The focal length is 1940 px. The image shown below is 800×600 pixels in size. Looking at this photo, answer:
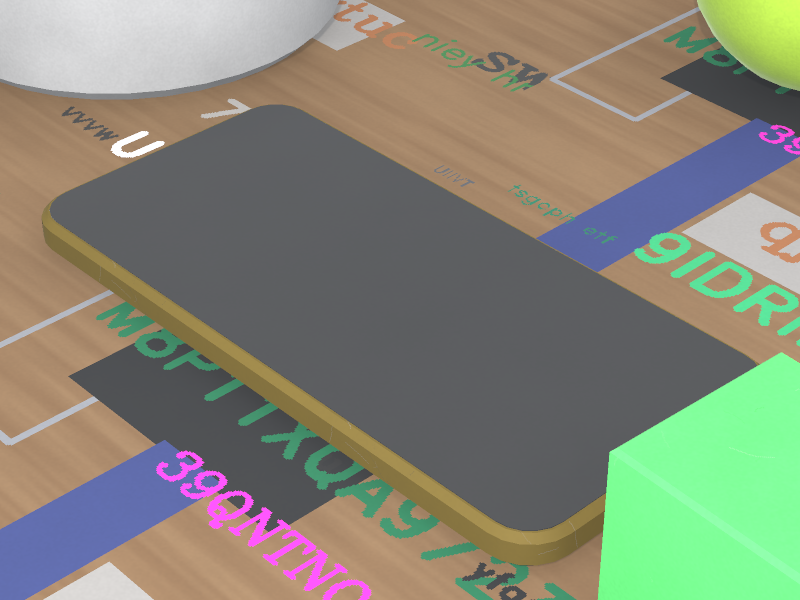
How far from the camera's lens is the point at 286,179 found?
1.457 feet

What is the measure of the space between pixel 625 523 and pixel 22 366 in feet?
0.470

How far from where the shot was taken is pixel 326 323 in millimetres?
398

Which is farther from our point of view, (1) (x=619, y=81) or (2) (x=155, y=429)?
(1) (x=619, y=81)

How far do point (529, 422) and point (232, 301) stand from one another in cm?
7.2

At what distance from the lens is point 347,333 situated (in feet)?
1.298

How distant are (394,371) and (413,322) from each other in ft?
0.056

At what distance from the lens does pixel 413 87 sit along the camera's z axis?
0.496m

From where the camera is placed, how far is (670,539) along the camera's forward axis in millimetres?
310

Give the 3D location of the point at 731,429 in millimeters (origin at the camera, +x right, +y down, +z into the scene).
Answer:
(54, 21, 317)

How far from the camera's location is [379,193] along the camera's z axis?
1.440 feet

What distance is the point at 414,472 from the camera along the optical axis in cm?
36.1

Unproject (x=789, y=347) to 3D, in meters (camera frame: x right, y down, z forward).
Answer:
(0.082, 0.010, 0.405)

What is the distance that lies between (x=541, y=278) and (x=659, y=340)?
0.104 feet

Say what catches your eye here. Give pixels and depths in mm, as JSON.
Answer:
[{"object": "phone", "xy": [394, 321], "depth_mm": 399}]

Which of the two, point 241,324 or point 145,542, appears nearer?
point 145,542

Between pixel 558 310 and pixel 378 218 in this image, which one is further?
pixel 378 218

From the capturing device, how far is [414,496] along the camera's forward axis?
36.2cm
